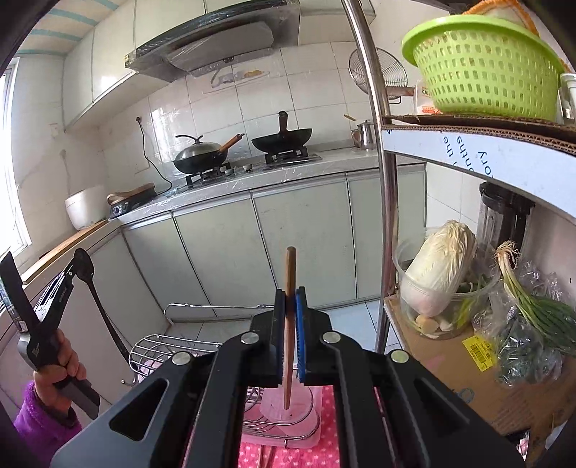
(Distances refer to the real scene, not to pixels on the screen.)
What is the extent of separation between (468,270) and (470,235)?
78 millimetres

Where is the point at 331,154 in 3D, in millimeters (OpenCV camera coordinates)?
(212, -420, 1046)

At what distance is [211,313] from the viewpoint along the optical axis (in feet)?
3.957

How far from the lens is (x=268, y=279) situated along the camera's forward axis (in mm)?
1082

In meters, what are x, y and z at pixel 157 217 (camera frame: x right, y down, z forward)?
(-0.642, -0.100, 0.940)

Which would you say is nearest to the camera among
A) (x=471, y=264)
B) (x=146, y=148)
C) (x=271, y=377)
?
(x=271, y=377)

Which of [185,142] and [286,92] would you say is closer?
[286,92]

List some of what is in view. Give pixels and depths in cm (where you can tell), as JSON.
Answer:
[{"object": "cabbage tub", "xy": [437, 274], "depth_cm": 33.2}, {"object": "wire rack", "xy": [162, 351]}, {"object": "metal shelf post", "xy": [385, 216], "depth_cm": 44.0}, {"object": "pink dotted cloth", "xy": [326, 450]}, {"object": "pink holder", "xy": [277, 410], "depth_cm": 19.2}, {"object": "wooden chopstick", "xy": [290, 274], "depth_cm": 11.4}]

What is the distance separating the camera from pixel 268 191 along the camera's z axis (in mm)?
892

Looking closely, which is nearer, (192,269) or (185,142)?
(192,269)

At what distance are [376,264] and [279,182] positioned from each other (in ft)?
2.020

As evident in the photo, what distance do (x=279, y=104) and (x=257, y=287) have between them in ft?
3.626

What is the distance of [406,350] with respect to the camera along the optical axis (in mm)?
356

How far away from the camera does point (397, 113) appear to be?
0.916 m

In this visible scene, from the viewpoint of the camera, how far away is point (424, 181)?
85.0 centimetres

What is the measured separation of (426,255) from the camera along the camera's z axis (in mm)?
371

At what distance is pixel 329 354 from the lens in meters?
0.074

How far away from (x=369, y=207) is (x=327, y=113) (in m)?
0.740
